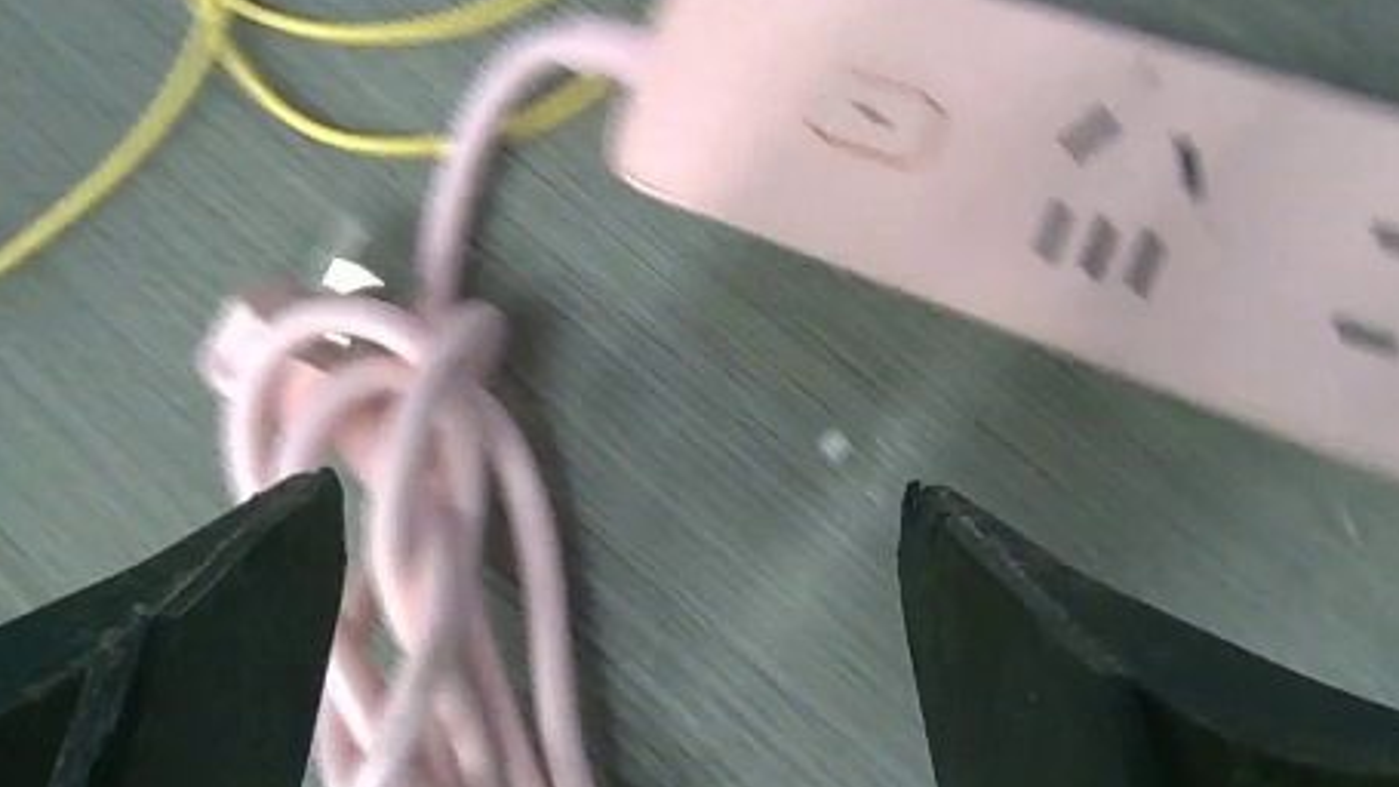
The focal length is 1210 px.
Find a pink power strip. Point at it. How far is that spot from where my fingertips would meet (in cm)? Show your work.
Where the fingertips would meet: at (612, 513), depth ≈ 14.9 cm
Pink power strip: at (1363, 278), depth ≈ 15.4 cm
Forward = object depth - fingertip depth = 15.4 - 14.9 = 0.5 cm
Right of the fingertips ≈ 9.7 cm
Down from the fingertips ≈ -3.0 cm
Total distance = sqrt(forward^2 + right^2 + down^2) = sqrt(0.5^2 + 9.7^2 + (-3.0)^2) = 10.2 cm
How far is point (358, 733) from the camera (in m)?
0.206
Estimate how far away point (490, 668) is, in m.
0.222
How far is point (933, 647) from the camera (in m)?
0.133
